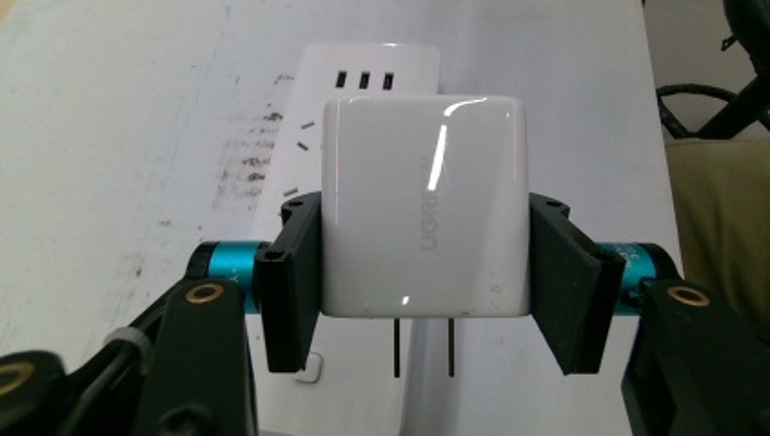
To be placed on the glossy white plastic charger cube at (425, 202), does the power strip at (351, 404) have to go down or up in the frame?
up
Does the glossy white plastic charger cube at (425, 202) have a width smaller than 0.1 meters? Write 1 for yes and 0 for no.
1
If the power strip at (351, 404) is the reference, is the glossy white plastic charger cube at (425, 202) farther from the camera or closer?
closer
